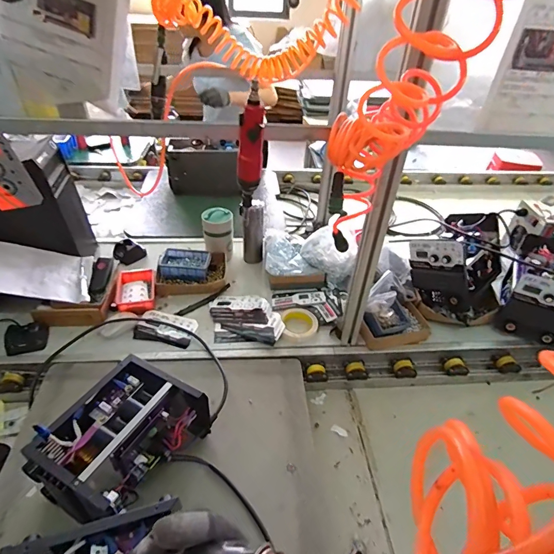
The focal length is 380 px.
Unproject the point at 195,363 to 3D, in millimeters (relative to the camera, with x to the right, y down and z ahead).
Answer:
(-196, 210, 906)

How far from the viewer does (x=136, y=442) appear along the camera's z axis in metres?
0.635

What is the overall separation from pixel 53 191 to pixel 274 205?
80.9 cm

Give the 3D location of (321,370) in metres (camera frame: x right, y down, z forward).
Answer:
(0.110, 0.233, 0.932)

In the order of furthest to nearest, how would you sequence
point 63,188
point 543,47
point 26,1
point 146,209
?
point 146,209 > point 63,188 > point 543,47 > point 26,1

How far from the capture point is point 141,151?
182.2 cm

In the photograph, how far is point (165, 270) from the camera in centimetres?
110.5

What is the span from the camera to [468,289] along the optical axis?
39.43 inches

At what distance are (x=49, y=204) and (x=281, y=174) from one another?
105.4 centimetres

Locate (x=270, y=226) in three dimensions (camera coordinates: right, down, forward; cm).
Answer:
(-2.6, -18.6, 137.4)

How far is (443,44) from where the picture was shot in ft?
1.319

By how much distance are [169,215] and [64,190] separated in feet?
1.347

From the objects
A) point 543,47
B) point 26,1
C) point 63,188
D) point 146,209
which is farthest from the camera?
point 146,209

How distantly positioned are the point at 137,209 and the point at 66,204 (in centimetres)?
42.4

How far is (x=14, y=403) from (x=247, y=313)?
1.907 ft

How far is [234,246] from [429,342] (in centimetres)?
66.9

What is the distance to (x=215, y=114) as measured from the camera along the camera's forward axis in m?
1.520

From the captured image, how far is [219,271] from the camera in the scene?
1149mm

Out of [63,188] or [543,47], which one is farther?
[63,188]

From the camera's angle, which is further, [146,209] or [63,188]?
[146,209]

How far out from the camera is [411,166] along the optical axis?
6.394 feet

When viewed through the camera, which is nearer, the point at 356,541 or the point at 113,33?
the point at 113,33

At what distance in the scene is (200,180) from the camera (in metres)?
1.533
